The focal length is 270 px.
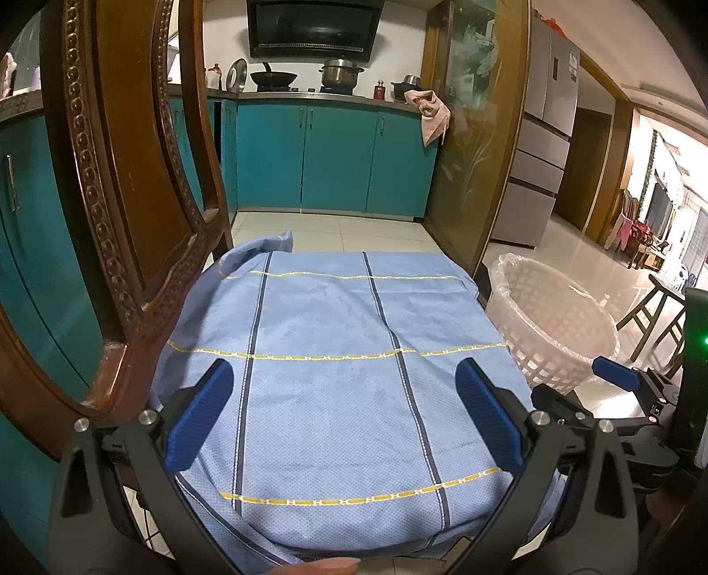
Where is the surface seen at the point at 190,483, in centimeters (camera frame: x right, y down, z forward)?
(-11.1, 14.5, 13.5)

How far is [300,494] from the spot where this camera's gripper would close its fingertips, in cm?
13.8

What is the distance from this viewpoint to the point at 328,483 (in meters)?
0.176

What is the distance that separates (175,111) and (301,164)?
95.7 centimetres

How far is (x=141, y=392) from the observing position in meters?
0.151

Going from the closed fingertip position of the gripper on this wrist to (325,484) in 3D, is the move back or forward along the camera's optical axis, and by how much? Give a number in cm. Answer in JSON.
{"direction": "forward", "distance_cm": 4.4}

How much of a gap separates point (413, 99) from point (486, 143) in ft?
2.121

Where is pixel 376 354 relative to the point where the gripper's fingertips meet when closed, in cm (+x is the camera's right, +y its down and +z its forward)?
(3.7, 4.3, 16.5)

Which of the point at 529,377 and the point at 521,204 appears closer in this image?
the point at 529,377

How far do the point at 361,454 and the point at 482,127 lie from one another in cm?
144.2

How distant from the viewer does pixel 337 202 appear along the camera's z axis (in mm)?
1710

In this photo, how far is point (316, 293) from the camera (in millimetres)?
379

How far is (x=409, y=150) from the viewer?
1524mm

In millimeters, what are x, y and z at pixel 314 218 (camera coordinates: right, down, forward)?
(-181, -423, 1693)

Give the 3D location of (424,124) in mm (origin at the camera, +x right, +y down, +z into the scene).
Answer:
(492, -973, 1395)

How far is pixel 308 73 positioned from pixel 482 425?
2190 millimetres

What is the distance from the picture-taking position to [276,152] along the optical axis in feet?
4.835

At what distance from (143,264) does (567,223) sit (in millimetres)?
4745

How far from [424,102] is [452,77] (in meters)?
0.318

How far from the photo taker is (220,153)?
1.127m

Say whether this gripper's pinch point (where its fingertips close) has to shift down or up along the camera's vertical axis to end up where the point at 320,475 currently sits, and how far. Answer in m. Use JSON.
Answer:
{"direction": "down", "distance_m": 0.121}

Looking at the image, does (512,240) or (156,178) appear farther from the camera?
(512,240)

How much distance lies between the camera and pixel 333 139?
1463 millimetres

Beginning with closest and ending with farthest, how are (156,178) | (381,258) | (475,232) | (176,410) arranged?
(176,410) < (156,178) < (381,258) < (475,232)

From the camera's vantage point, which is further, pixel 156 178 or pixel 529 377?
pixel 529 377

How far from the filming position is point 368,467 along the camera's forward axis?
0.190m

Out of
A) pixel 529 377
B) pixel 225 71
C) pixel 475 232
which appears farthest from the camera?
pixel 225 71
